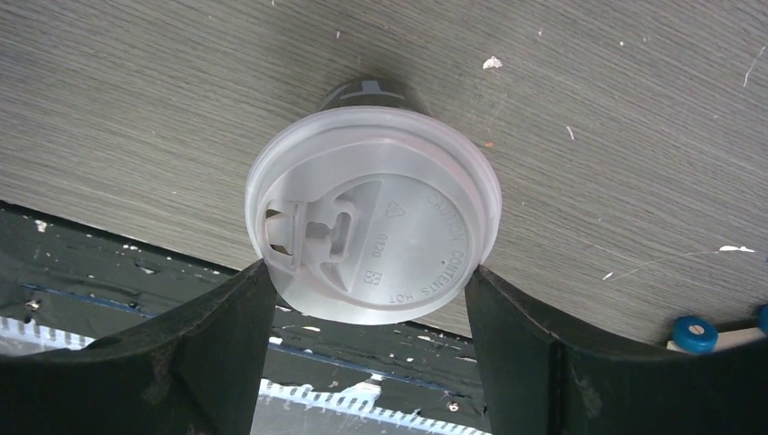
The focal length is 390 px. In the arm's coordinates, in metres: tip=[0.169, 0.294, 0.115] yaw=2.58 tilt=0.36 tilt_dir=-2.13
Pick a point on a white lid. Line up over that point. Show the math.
White lid: at (374, 190)
Going straight down, the gripper lands at: (371, 269)
Offset right in the picture ≈ 0.001 m
Offset up in the picture ≈ 0.038 m
Picture right, in the arm's axes = (cos(yaw), sin(yaw)) = (cos(2.58), sin(2.58)) = (-0.846, 0.533)
Picture up, in the arm's axes = (-sin(yaw), cos(yaw)) = (-0.533, -0.846)
Move = offset right * picture right + offset up * picture up = 0.001 * (-0.846, 0.533) + 0.038 * (-0.533, -0.846) = (-0.021, -0.032) m
New position = tip + move = (0.169, 0.294) + (-0.021, -0.032) = (0.148, 0.262) m
Distance to move = sqrt((-0.021)^2 + (-0.032)^2) = 0.038 m
Lined up before the move (within 0.02 m)? 0.038 >= 0.02, so no
